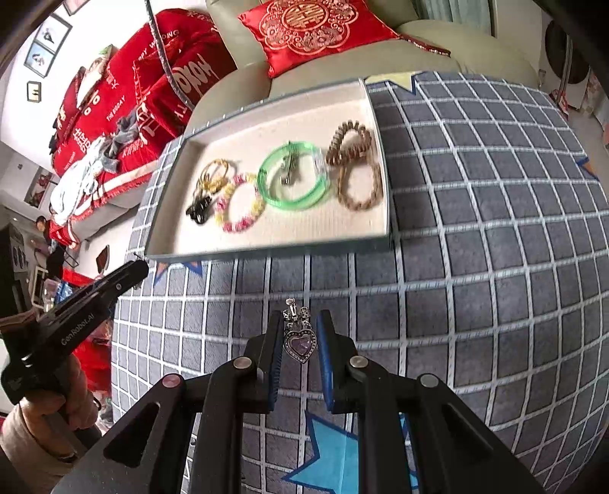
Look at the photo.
Operator: need distance point (280, 100) to point (406, 182)
A. 194 millimeters
B. 103 millimeters
Robot: A. 194 millimeters
Operator: Compute the depth of point (280, 100) in camera coordinates.
A. 744 millimeters
B. 254 millimeters
C. 435 millimeters
Robot: B. 254 millimeters
Operator: In the actual world, point (458, 152) is how far from point (280, 427)?
A. 174 millimeters
B. 973 millimeters
C. 308 millimeters
D. 548 millimeters
Robot: C. 308 millimeters
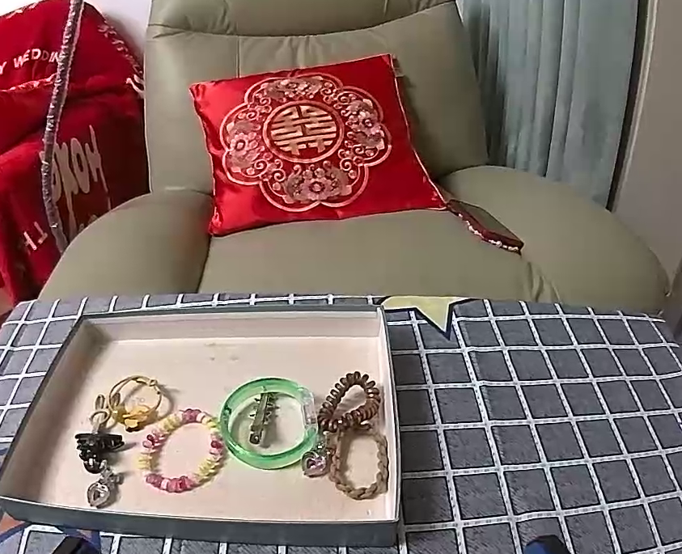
Operator: need distance point (548, 551) to point (143, 505)
A. 1574 millimeters
B. 903 millimeters
C. 519 millimeters
D. 298 millimeters
Robot: D. 298 millimeters
Operator: Compute the depth of point (664, 99) in camera coordinates.
A. 403 millimeters
B. 828 millimeters
Robot: B. 828 millimeters
Operator: In the actual world, point (554, 460) is how far from point (240, 103)?
A. 410 millimeters
B. 1177 millimeters
C. 829 millimeters
D. 583 millimeters
Robot: C. 829 millimeters
